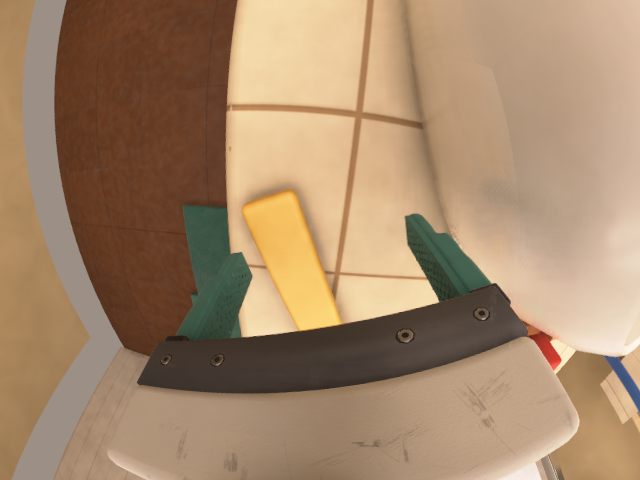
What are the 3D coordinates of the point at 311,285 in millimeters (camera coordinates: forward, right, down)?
(190, -6, 34)

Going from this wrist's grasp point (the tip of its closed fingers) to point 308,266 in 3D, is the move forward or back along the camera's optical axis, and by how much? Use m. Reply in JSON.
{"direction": "forward", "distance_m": 0.029}

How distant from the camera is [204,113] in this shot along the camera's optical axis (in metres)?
0.922

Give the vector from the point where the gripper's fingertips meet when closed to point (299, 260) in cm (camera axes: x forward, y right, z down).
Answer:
(2.7, -1.7, 1.0)

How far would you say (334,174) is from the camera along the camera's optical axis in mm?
165

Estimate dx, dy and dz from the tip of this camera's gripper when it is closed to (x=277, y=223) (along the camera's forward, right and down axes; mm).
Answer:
(14, -31, -16)

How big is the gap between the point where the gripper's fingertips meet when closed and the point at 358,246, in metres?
0.046

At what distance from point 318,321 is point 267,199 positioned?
0.365 ft

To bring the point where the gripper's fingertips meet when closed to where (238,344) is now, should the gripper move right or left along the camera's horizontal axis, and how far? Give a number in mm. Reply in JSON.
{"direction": "left", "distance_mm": 26}

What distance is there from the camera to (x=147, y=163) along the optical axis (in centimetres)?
101.2

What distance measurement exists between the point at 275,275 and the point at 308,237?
40mm

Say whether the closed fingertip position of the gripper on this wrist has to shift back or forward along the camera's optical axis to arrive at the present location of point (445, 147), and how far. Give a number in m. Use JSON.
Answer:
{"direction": "back", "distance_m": 0.025}

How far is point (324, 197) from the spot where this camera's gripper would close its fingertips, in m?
0.040

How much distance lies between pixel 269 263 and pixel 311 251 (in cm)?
3.2

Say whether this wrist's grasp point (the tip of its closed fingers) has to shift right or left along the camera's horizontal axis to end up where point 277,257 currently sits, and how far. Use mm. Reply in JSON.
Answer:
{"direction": "left", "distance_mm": 33}

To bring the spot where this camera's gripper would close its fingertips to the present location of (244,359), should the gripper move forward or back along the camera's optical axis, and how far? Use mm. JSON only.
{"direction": "back", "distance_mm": 92}

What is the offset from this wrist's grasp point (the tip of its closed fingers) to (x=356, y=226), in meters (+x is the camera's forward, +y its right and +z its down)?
(0.030, 0.024, -0.015)

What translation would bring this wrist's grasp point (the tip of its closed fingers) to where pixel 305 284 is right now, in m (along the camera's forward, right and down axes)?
(0.037, -0.013, 0.029)

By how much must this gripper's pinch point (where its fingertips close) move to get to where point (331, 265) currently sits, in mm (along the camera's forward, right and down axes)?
(46, 7, 15)

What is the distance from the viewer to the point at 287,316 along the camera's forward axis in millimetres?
224
